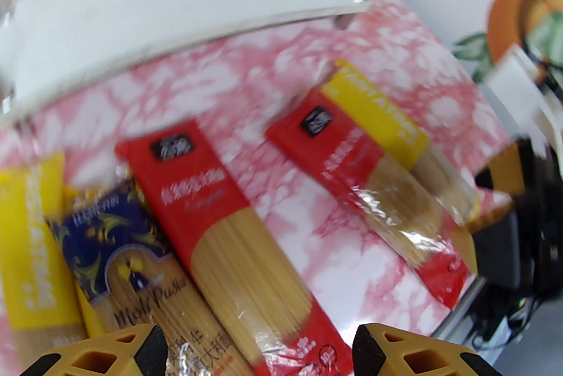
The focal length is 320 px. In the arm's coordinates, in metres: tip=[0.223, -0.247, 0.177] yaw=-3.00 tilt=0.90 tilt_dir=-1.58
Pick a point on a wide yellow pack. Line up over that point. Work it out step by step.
Wide yellow pack: pixel (41, 298)
Spot straight below the gripper: (207, 322)
Offset right in the picture ≈ -0.139 m
Offset up in the picture ≈ 0.003 m
Picture right, in the arm's axes = (cos(yaw), sin(yaw)) = (cos(-3.00), sin(-3.00)) = (-0.990, -0.141)
Picture up, in the arm's axes = (-sin(yaw), cos(yaw)) = (0.141, -0.990)
Move = offset right × picture right + offset up × picture up = -0.139 × (-0.990, -0.141) + 0.003 × (0.141, -0.990) = (0.138, 0.017) m
Goal = tip + move = (0.223, -0.247) + (0.138, 0.017) = (0.361, -0.230) m
Length of the move = √(0.138² + 0.017²) = 0.139 m
Lined up before moving (within 0.02 m)? 0.139 ≥ 0.02, so no
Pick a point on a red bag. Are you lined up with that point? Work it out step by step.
Red bag: pixel (240, 270)
Spot straight below the gripper: (207, 322)
Offset right in the picture ≈ 0.025 m
Offset up in the picture ≈ 0.041 m
Picture right, in the arm's axes = (cos(yaw), sin(yaw)) = (cos(-3.00), sin(-3.00)) = (-0.990, -0.141)
Picture up, in the arm's axes = (-sin(yaw), cos(yaw)) = (0.141, -0.990)
Move = offset right × picture right + offset up × picture up = 0.025 × (-0.990, -0.141) + 0.041 × (0.141, -0.990) = (-0.019, -0.044) m
Goal = tip + move = (0.223, -0.247) + (-0.019, -0.044) = (0.204, -0.291) m
Length of the move = √((-0.019)² + (-0.044)²) = 0.048 m
Lined up (within 0.02 m)? 0.048 ≥ 0.02, so no
